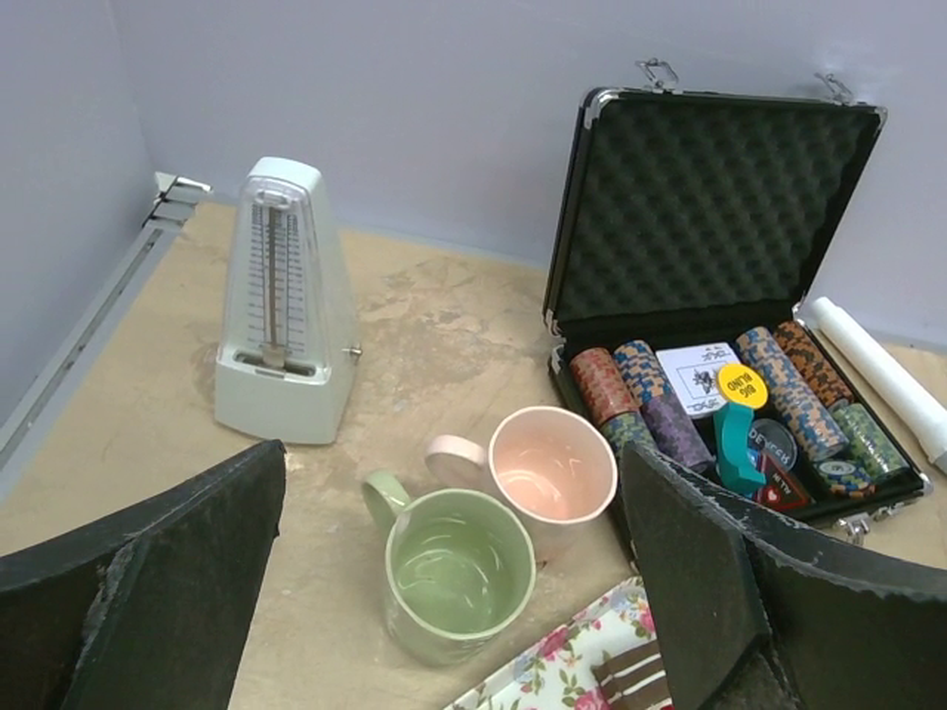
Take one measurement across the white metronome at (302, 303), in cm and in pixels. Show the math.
Actual span ≈ 9.5 cm
Edges: (226, 293), (354, 310)
Apparent span = √((354 - 226)² + (310 - 293)²) = 129 px
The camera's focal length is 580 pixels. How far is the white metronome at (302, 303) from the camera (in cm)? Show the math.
Distance = focal length × actual span / apparent span = 580 × 9.5 / 129 = 42.7 cm
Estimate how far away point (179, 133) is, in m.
0.59
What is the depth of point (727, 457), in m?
0.48
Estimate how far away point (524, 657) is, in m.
0.37
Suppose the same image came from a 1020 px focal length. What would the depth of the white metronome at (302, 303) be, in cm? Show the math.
Distance = focal length × actual span / apparent span = 1020 × 9.5 / 129 = 75.1 cm
